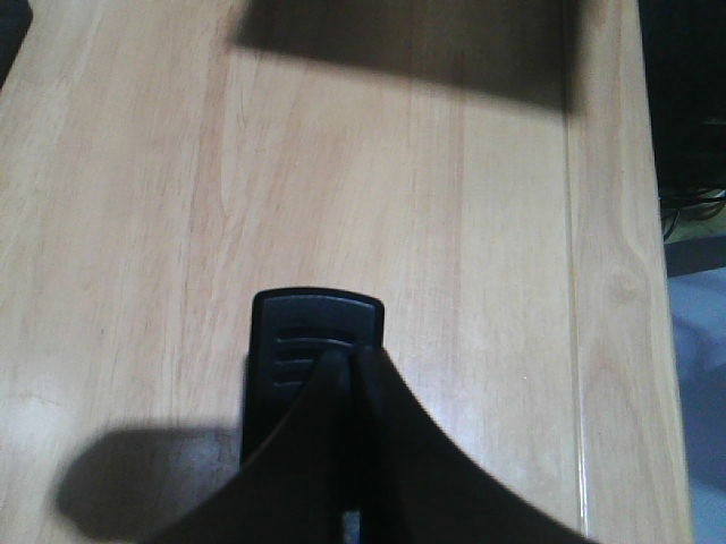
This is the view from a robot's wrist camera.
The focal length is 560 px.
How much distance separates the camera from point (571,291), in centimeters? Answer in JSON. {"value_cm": 22.7}
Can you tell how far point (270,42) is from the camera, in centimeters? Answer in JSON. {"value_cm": 26.4}
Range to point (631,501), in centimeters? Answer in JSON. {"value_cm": 20.0}
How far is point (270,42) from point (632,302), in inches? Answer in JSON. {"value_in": 7.7}
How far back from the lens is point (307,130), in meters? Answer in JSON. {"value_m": 0.247}
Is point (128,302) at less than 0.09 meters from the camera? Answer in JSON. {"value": false}
